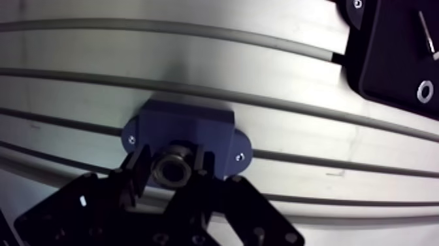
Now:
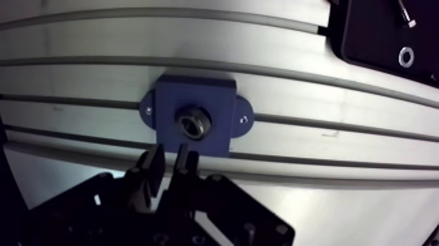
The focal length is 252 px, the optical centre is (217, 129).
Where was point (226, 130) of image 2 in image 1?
[219, 168]
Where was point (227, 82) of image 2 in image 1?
[224, 113]
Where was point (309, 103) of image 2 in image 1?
[316, 140]
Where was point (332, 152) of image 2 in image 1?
[335, 192]
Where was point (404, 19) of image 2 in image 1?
[429, 51]
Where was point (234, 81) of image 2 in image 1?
[232, 112]
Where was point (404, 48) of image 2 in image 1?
[423, 82]
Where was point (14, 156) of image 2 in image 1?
out of view
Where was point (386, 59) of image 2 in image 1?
[404, 93]
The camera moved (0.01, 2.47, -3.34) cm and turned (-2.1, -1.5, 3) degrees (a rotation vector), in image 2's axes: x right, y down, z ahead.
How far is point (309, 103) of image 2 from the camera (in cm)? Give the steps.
Same point in image 1: (316, 140)
Lens distortion: too large to triangulate
Depth ≈ 25.1 cm
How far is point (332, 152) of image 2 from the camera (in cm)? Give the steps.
Same point in image 1: (335, 192)
Lens distortion: too large to triangulate
Depth ≈ 27.8 cm
